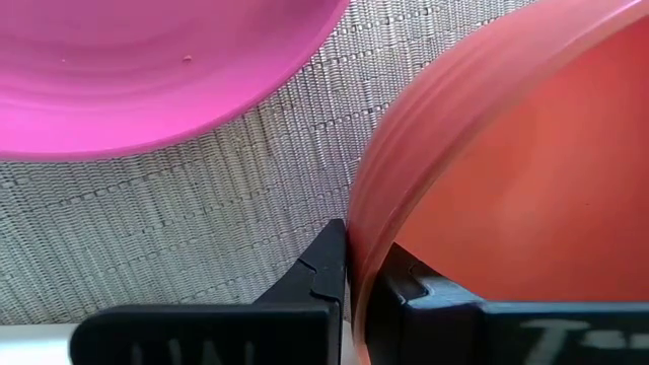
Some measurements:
### Is pixel (182, 174) at less than 30 centimetres from the camera?
Yes

### Which one is more in the foreground, pixel (320, 59) or pixel (134, 51)?
Pixel (134, 51)

### What's the 3D distance pixel (182, 174) to pixel (320, 59) in centimeters?
About 7.5 centimetres

### Is pixel (487, 212) at a shallower depth than pixel (57, 148)?
No

### Give me the depth of pixel (334, 129). (in centimeters)
About 14.8 centimetres

### i need the depth for pixel (231, 35)
(in centimeters)
About 12.4 centimetres

### what's the real distance pixel (231, 35) to pixel (57, 148)
(in centimeters)
About 6.9 centimetres

### Pixel (487, 212) to pixel (334, 129), how far in centimeters?
About 7.2 centimetres

